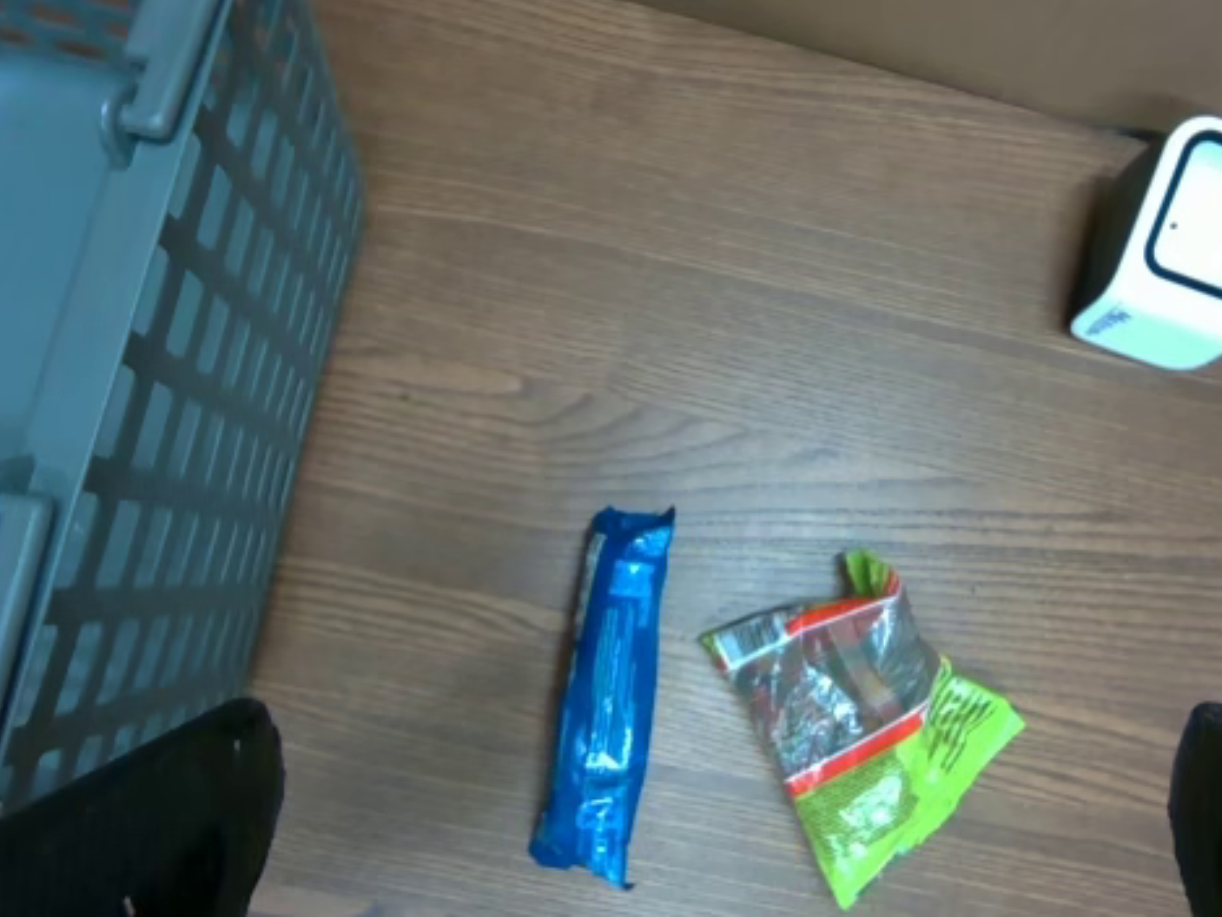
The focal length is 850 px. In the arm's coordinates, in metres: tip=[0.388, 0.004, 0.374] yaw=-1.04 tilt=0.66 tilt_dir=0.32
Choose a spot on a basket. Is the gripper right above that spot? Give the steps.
Basket: at (118, 162)
Spot straight below the gripper: (600, 638)
Gap right in the image ≈ -0.131 m
Gap up in the image ≈ 0.121 m
Image right, in the arm's axes = (cos(yaw), sin(yaw)) = (cos(-1.04), sin(-1.04)) = (0.506, -0.862)
Image up, in the arm's axes = (-sin(yaw), cos(yaw)) = (0.862, 0.506)
Move = gap right × image right + gap up × image up = -0.131 × (0.506, -0.862) + 0.121 × (0.862, 0.506) = (0.038, 0.174) m
Goal = tip + move = (0.388, 0.004) + (0.038, 0.174) = (0.426, 0.178) m
Distance to move = √(0.038² + 0.174²) = 0.178 m
Lined up (within 0.02 m)? 0.178 ≥ 0.02, so no
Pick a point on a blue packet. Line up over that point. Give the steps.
Blue packet: at (587, 821)
Spot straight below the gripper: (600, 638)
Gap right in the image ≈ -0.003 m
Gap up in the image ≈ -0.089 m
Image right, in the arm's axes = (cos(yaw), sin(yaw)) = (cos(-1.04), sin(-1.04)) = (0.506, -0.862)
Image up, in the arm's axes = (-sin(yaw), cos(yaw)) = (0.862, 0.506)
Move = gap right × image right + gap up × image up = -0.003 × (0.506, -0.862) + (-0.089) × (0.862, 0.506) = (-0.078, -0.042) m
Goal = tip + move = (0.388, 0.004) + (-0.078, -0.042) = (0.310, -0.038) m
Distance to move = √((-0.078)² + (-0.042)²) = 0.089 m
Lined up already (within 0.02 m)? 0.089 ≥ 0.02, so no
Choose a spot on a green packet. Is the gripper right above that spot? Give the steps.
Green packet: at (881, 730)
Spot straight below the gripper: (600, 638)
Gap right in the image ≈ 0.146 m
Gap up in the image ≈ -0.046 m
Image right, in the arm's axes = (cos(yaw), sin(yaw)) = (cos(-1.04), sin(-1.04)) = (0.506, -0.862)
Image up, in the arm's axes = (-sin(yaw), cos(yaw)) = (0.862, 0.506)
Move = gap right × image right + gap up × image up = 0.146 × (0.506, -0.862) + (-0.046) × (0.862, 0.506) = (0.034, -0.149) m
Goal = tip + move = (0.388, 0.004) + (0.034, -0.149) = (0.422, -0.145) m
Distance to move = √(0.034² + (-0.149)²) = 0.153 m
Lined up (within 0.02 m)? 0.153 ≥ 0.02, so no
